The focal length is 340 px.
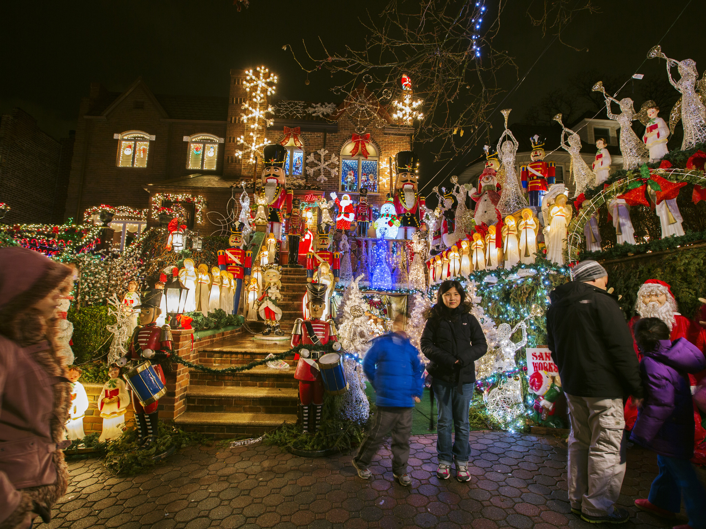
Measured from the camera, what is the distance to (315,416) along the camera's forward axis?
420 cm

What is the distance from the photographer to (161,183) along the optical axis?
1457 centimetres

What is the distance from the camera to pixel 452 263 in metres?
10.1

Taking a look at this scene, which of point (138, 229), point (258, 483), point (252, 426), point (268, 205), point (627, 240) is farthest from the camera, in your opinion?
point (138, 229)

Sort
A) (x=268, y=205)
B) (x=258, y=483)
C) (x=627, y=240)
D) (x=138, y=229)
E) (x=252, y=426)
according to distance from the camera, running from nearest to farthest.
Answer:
(x=258, y=483), (x=252, y=426), (x=627, y=240), (x=268, y=205), (x=138, y=229)

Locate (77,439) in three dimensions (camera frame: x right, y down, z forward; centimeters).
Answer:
(-331, 210, 410)

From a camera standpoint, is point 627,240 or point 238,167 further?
point 238,167

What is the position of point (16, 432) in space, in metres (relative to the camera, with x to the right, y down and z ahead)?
(-1.28, 0.64, 1.29)

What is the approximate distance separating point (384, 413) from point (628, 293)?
4.37 meters

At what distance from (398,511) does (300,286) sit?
286 inches

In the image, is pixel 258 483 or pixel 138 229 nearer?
pixel 258 483

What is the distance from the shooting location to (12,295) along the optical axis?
1343mm

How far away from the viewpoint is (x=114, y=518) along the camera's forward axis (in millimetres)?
2804

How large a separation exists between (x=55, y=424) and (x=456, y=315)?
308 centimetres

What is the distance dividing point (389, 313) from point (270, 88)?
35.9 ft

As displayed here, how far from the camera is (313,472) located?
11.6 ft

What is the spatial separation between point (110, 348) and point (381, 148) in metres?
12.9

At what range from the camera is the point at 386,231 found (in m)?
13.5

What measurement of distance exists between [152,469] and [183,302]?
2.84 metres

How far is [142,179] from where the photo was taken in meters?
15.7

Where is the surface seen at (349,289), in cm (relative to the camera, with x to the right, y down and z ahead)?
(-7, 45, 617)

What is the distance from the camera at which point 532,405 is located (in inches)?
188

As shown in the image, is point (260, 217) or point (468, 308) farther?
point (260, 217)
